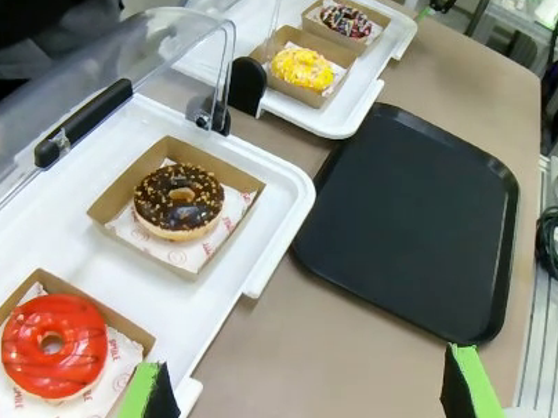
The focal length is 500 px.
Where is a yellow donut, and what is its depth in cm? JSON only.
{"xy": [300, 66], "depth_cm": 69.6}
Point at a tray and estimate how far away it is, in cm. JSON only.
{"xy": [410, 225], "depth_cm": 59.3}
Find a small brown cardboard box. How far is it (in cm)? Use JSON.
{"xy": [51, 283], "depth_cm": 41.6}
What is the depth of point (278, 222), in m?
0.539
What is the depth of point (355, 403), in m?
0.435
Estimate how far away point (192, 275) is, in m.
0.464
